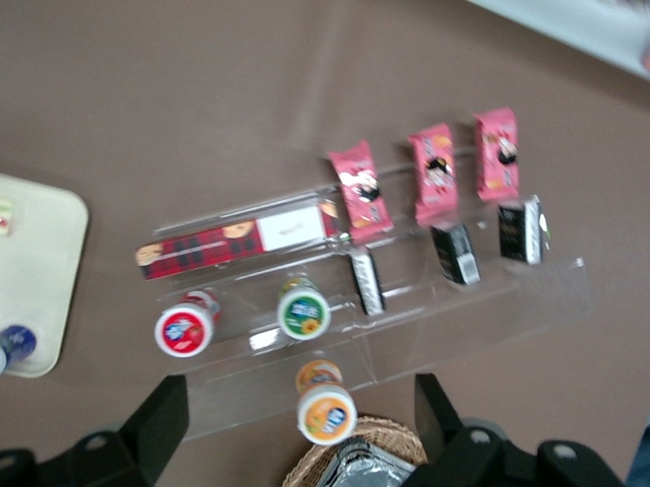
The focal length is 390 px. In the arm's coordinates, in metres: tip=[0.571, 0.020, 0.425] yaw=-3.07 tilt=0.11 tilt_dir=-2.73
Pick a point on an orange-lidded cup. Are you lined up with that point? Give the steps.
Orange-lidded cup: pixel (326, 414)
Where the gripper would land: (294, 255)
Offset right in the picture ≈ 0.025 m
Offset up in the picture ≈ -0.129 m
Picture right, in the arm's axes = (cos(yaw), sin(yaw)) = (cos(-3.07), sin(-3.07)) = (-0.997, -0.072)
Picture up, in the arm's axes = (-sin(yaw), cos(yaw)) = (0.072, -0.997)
Move = offset right × picture right + offset up × picture up = 0.025 × (-0.997, -0.072) + (-0.129) × (0.072, -0.997) = (-0.034, 0.127) m
New position = tip + move = (0.571, 0.020) + (-0.034, 0.127) = (0.537, 0.147) m
Length of the move = √((-0.034)² + 0.127²) = 0.131 m
Lined up (within 0.02 m)? 0.131 ≥ 0.02, so no
